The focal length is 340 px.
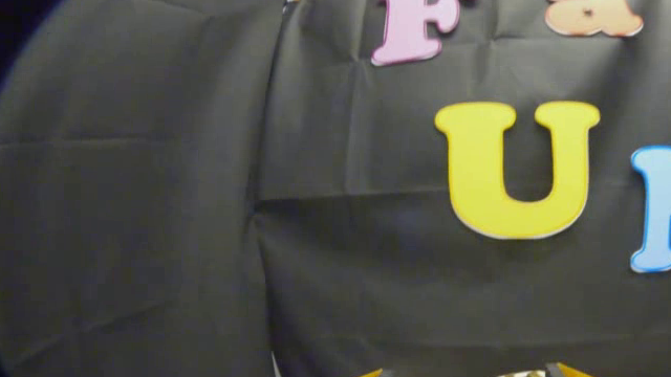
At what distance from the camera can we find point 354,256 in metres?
0.783

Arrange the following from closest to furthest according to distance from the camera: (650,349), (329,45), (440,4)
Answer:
1. (650,349)
2. (440,4)
3. (329,45)

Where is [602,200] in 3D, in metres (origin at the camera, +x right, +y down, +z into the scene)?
(0.502, 0.013, 0.490)

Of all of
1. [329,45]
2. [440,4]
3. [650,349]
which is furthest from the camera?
[329,45]

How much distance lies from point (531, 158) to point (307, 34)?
30.22 inches

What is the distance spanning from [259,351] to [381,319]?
1.285 feet

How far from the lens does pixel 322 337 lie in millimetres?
840

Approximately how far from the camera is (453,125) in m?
0.659

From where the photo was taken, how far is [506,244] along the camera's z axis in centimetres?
59.4

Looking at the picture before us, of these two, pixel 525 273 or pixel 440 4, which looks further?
pixel 440 4

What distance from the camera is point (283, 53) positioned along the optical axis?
967 mm

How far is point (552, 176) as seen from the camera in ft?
1.838

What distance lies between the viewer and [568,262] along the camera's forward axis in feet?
1.712

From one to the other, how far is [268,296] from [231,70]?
2.362 ft

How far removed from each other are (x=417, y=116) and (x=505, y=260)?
1.330 ft

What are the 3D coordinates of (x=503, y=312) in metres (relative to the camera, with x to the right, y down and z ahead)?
(0.339, 0.299, 0.590)

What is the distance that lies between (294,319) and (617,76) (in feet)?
3.510

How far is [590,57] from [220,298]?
1084 millimetres

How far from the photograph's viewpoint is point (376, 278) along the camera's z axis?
2.462 ft

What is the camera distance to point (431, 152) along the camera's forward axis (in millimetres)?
694

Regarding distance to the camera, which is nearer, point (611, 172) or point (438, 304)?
point (611, 172)

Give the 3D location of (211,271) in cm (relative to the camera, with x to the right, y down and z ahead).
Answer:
(-33.2, 21.6, 79.4)

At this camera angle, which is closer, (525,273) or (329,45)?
(525,273)
